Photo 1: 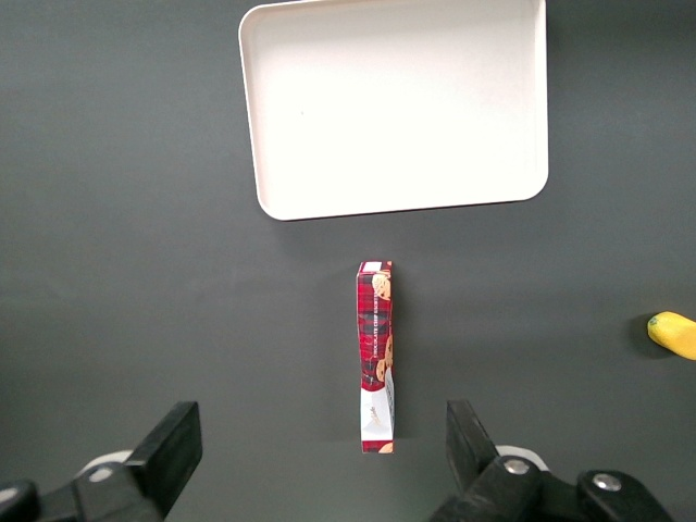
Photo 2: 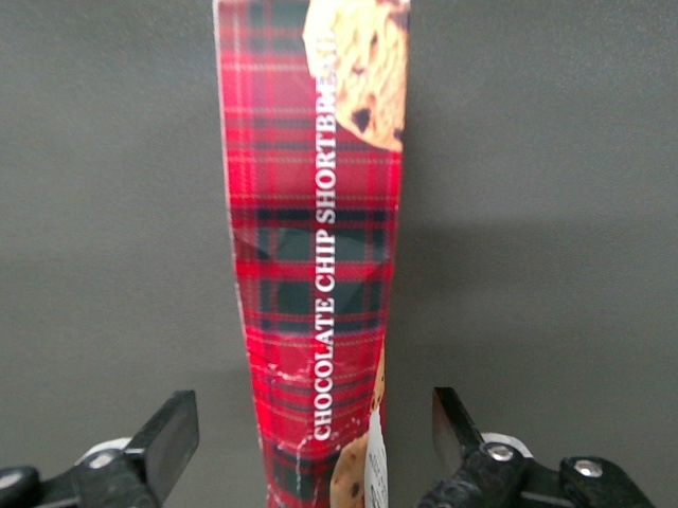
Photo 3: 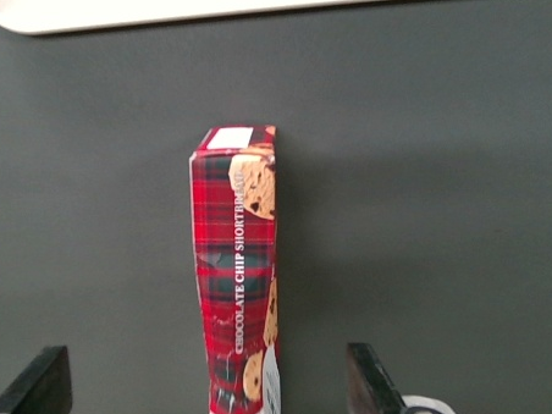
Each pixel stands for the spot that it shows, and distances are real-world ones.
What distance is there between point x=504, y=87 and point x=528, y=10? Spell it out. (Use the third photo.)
Four centimetres.

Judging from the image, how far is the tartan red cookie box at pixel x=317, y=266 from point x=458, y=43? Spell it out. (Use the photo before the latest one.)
Eleven centimetres.

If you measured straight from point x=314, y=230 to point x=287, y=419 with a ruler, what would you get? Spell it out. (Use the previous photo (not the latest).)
Five centimetres.

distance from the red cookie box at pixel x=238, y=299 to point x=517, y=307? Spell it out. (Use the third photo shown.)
Twenty-three centimetres.

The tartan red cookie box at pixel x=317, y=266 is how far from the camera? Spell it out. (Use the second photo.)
Eight centimetres.

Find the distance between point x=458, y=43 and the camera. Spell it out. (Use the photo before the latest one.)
Fifteen centimetres.

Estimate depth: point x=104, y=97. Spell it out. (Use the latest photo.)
Twenty-eight centimetres.

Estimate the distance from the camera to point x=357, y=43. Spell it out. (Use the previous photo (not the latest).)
Seven centimetres.

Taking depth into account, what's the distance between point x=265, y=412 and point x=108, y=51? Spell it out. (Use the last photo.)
Twenty-two centimetres.

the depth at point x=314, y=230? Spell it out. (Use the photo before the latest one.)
Eight centimetres.

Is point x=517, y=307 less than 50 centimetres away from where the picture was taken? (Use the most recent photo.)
Yes.

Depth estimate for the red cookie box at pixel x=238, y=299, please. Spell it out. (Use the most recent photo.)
Twenty-two centimetres.

